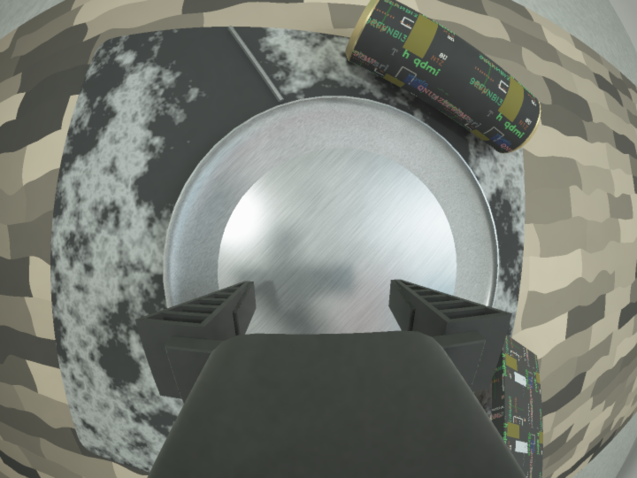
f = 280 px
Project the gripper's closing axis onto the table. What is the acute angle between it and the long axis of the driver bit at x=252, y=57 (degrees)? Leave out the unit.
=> 59
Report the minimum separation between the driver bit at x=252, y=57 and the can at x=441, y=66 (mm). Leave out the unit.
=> 49
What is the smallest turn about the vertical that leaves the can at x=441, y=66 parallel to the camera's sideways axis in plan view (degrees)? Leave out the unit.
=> 25
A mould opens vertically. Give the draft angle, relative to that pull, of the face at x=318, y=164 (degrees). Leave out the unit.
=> 90
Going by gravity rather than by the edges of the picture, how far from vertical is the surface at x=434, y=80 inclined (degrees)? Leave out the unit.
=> 26
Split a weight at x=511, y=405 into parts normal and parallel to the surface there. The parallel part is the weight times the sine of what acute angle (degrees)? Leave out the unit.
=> 42
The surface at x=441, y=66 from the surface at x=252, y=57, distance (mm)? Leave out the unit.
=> 120
